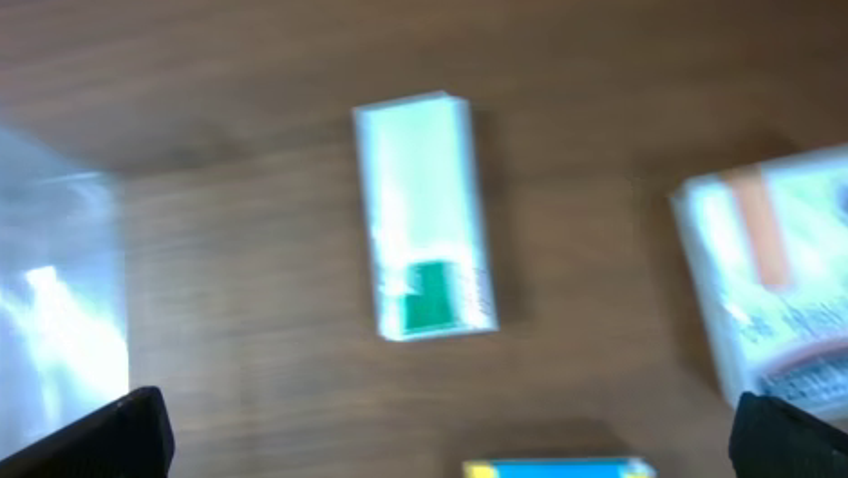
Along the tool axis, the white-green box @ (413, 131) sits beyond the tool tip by 0.222 meters.
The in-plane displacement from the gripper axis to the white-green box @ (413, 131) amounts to 0.029 meters to the left and 0.022 meters down.
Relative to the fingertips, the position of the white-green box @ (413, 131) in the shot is higher.
